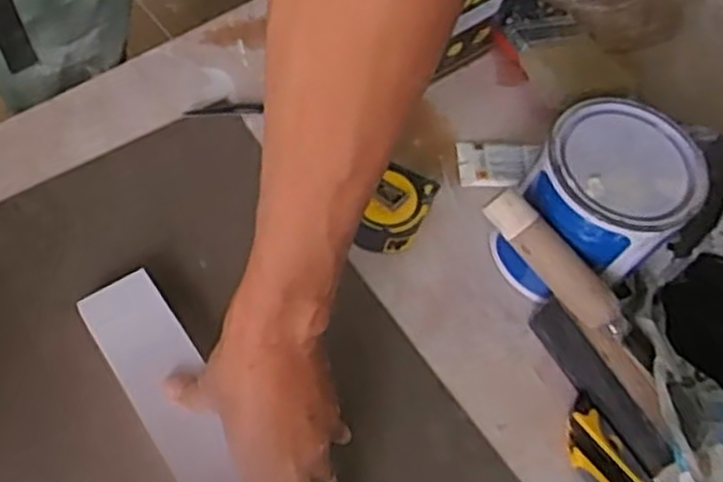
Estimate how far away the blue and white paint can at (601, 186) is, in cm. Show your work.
Endpoints: (645, 104), (539, 300)
True size ≈ 15.7 cm
Apparent size = √((645 − 539)² + (300 − 104)²) = 223 px
Focal length ≈ 770 px
Distance from the camera = focal length × true size ÷ apparent size = 770 × 15.7 ÷ 223 = 54.2 cm
